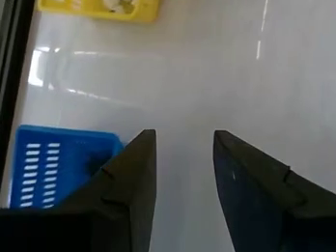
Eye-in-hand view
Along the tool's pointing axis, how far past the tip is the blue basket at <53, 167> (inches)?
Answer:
7
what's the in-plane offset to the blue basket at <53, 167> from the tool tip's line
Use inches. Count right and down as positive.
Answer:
-5, +5
